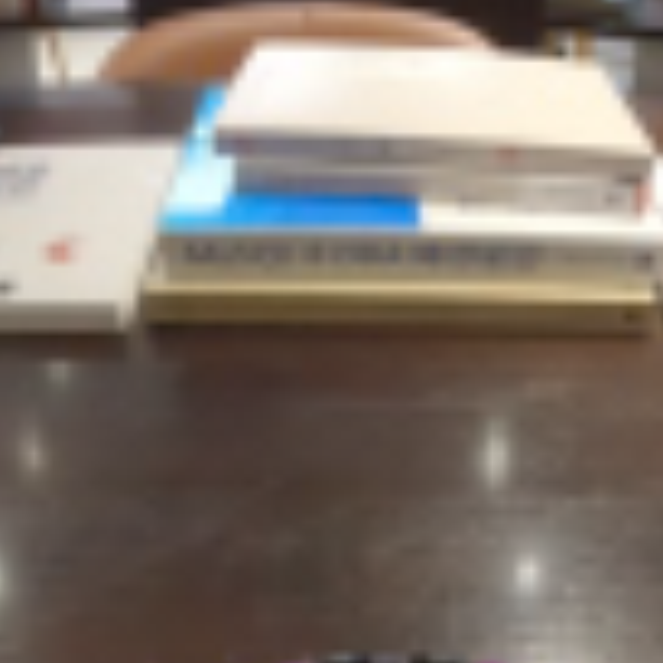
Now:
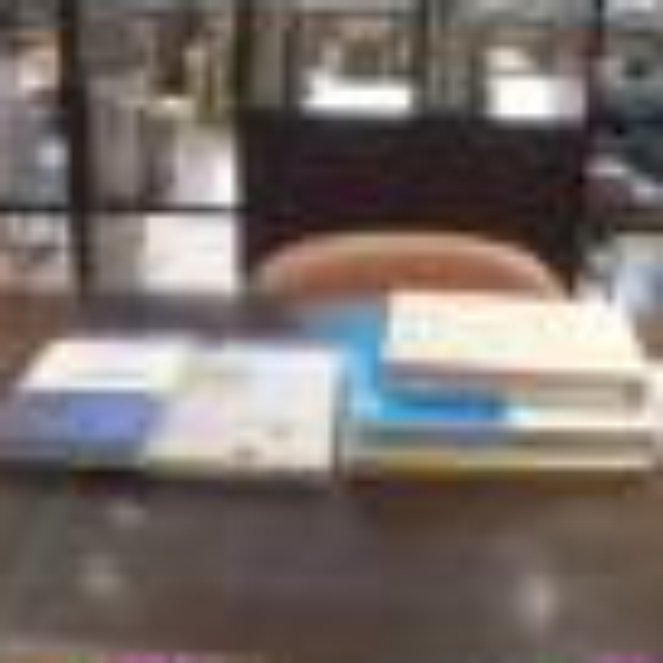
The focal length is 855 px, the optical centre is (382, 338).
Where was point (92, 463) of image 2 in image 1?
out of view
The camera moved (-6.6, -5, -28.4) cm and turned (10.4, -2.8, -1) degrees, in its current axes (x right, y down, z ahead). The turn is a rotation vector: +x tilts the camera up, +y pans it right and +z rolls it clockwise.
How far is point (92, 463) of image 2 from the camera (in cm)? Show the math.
In image 1: out of view, so can't triangulate
Depth by eye ≈ 70.9 cm
